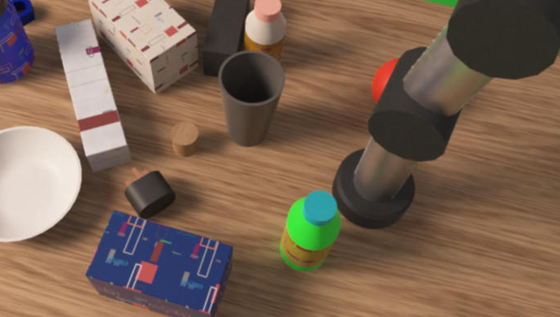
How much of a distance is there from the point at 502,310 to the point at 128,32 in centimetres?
51.2

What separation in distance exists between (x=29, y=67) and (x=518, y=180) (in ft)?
1.988

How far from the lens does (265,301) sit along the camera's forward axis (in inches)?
23.96

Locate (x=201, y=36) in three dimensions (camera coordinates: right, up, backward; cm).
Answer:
(-10.3, 15.9, -75.7)

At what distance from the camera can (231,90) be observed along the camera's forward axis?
65.4 cm

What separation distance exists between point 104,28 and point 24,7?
0.129 metres

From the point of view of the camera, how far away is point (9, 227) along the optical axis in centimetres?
60.9

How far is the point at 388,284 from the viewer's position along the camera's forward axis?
629 mm

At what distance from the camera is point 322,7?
31.38 inches

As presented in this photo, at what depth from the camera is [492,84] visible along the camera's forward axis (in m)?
0.762

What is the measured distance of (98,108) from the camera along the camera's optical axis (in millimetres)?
648

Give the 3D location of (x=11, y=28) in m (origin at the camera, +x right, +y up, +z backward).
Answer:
(-0.301, 0.145, -0.639)

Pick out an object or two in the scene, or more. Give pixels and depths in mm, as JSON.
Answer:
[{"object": "box", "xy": [161, 269], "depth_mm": 537}, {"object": "bottle", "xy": [310, 231], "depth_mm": 542}, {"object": "block", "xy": [226, 25], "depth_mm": 704}]

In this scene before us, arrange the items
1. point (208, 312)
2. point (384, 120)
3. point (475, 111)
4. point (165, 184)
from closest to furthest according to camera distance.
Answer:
point (384, 120) → point (208, 312) → point (165, 184) → point (475, 111)

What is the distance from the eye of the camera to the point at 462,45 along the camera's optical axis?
0.378 m

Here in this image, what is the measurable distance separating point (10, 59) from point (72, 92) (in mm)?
87

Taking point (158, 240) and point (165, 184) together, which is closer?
point (158, 240)

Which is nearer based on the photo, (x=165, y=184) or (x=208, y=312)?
(x=208, y=312)
